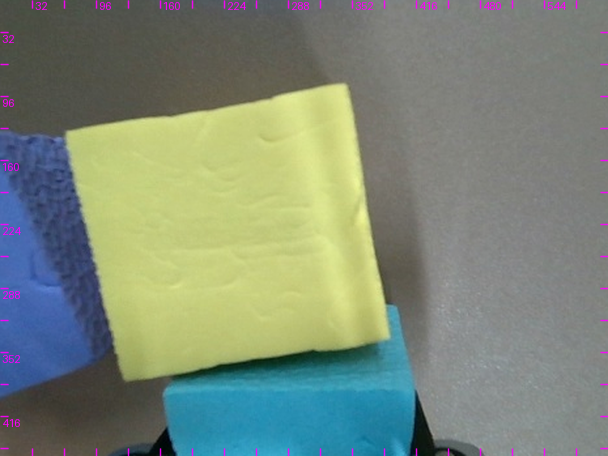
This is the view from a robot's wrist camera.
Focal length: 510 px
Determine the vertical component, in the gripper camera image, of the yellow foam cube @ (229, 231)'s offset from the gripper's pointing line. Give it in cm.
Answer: 6.4 up
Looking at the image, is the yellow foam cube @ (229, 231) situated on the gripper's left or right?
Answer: left
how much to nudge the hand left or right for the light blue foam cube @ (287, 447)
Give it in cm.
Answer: 0.1 to the left
